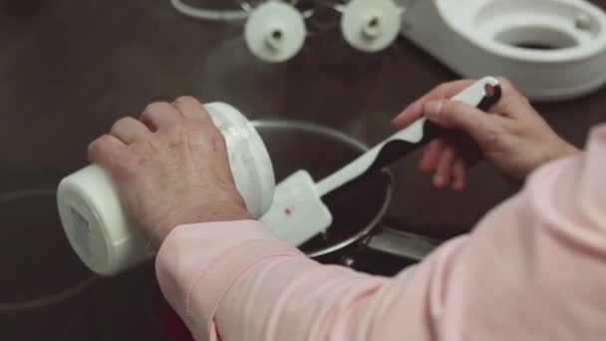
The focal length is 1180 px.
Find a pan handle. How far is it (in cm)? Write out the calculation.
Pixel: (389, 249)
Edges: (338, 261), (440, 241)
Size in pixels = sqrt((440 - 338)^2 + (261 - 241)^2) = 104 px
Real size ≈ 9.7 cm
Distance = focal length * real size / size in pixels = 1180 * 9.7 / 104 = 110.1 cm
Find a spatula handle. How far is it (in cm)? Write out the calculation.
Pixel: (409, 137)
Edges: (319, 192), (498, 85)
Size in pixels = sqrt((498 - 319)^2 + (192 - 85)^2) = 209 px
Real size ≈ 18.7 cm
Distance = focal length * real size / size in pixels = 1180 * 18.7 / 209 = 105.6 cm
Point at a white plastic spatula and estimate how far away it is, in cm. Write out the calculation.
Pixel: (308, 194)
Edges: (270, 226), (497, 81)
Size in pixels = sqrt((497 - 270)^2 + (226 - 81)^2) = 269 px
Real size ≈ 25.4 cm
Distance = focal length * real size / size in pixels = 1180 * 25.4 / 269 = 111.4 cm
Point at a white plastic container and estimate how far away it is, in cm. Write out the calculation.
Pixel: (115, 224)
Edges: (69, 236), (266, 151)
Size in pixels = sqrt((266 - 69)^2 + (236 - 151)^2) = 215 px
Real size ≈ 17.3 cm
Distance = focal length * real size / size in pixels = 1180 * 17.3 / 215 = 94.9 cm
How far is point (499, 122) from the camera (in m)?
1.04
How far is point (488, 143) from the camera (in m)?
1.04
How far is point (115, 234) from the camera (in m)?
0.92
